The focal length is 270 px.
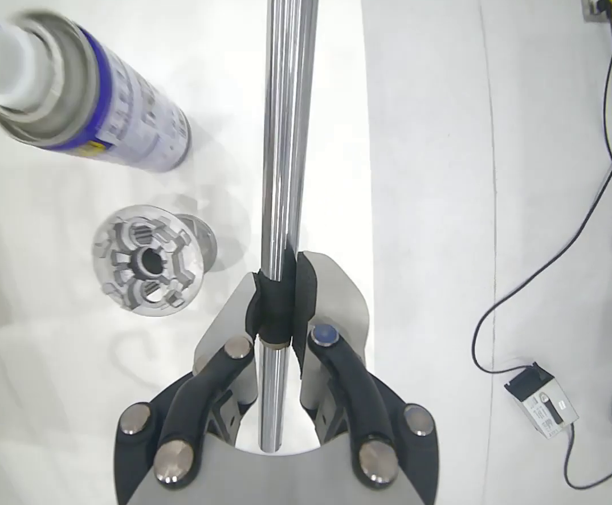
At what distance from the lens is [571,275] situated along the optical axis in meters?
0.789

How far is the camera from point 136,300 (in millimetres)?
138

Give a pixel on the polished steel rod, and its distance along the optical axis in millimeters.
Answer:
(286, 102), 92 millimeters

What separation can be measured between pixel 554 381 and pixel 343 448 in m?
1.082

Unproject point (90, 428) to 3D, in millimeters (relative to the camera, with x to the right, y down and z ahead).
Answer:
(-190, 157, 219)

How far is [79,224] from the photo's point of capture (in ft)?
0.607

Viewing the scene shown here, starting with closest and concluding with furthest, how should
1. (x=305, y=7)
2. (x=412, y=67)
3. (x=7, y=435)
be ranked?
1. (x=305, y=7)
2. (x=7, y=435)
3. (x=412, y=67)

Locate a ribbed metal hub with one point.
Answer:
[151, 268]

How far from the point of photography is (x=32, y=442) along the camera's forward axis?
8.69 inches

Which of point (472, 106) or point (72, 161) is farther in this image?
point (472, 106)

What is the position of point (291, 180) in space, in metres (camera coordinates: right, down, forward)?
(-0.006, -0.024, 0.101)

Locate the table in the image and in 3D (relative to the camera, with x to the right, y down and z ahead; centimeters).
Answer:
(18, 358), at (-24.1, 8.9, 20.4)

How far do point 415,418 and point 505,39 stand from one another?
0.984m

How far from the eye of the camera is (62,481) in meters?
0.231

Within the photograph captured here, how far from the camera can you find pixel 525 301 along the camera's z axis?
79.7cm

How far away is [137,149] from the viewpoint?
126 mm

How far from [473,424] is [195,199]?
1.108m

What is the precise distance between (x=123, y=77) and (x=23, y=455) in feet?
1.156

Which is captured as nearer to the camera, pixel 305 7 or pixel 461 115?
pixel 305 7

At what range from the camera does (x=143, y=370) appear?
210 millimetres
